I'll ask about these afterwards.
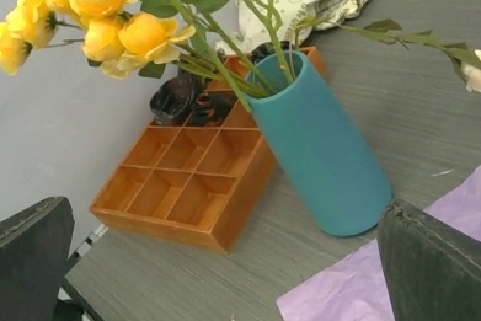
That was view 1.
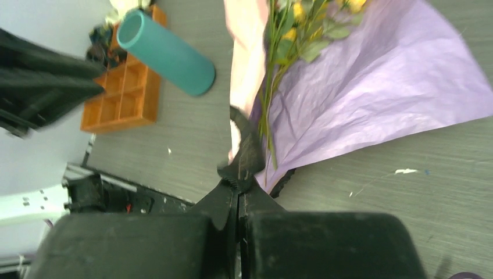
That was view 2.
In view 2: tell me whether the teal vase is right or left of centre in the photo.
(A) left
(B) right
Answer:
(A)
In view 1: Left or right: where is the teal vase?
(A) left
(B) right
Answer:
(B)
